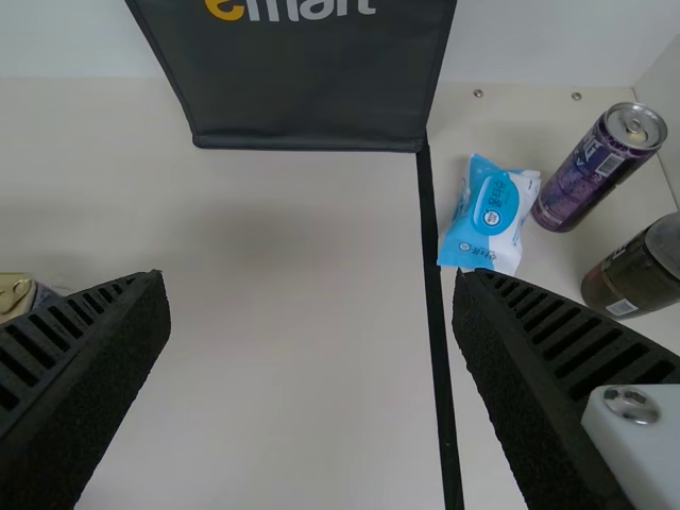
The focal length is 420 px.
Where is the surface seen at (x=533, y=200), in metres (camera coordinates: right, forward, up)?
(0.216, 0.464, 0.061)

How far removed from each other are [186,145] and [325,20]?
10.15 inches

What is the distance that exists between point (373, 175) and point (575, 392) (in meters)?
0.473

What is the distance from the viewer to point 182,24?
0.388 metres

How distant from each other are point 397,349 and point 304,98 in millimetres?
296

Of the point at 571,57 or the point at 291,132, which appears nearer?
the point at 291,132

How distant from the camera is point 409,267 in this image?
0.476m

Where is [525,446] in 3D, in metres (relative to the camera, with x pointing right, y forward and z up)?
(0.033, 0.074, -0.034)

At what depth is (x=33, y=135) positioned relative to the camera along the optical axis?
1.793 feet

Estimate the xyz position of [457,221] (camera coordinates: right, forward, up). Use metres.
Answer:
(0.127, 0.454, 0.036)

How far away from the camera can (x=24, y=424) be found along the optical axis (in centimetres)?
6.4

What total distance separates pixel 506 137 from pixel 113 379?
1.891 ft

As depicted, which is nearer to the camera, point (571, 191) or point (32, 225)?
point (571, 191)

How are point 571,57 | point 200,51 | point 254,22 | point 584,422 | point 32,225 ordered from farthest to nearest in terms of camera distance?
1. point 571,57
2. point 32,225
3. point 200,51
4. point 254,22
5. point 584,422

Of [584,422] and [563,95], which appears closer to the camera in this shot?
[584,422]

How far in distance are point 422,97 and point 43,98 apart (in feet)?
1.702

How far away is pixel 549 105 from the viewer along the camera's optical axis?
23.08 inches

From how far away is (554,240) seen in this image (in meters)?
0.495

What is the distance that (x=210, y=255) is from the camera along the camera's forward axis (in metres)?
0.478

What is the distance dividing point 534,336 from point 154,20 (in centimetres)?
43.6

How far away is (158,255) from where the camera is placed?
1.565 feet

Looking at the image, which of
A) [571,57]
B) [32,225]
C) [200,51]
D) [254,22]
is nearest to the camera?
[254,22]

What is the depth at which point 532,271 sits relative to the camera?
478 mm
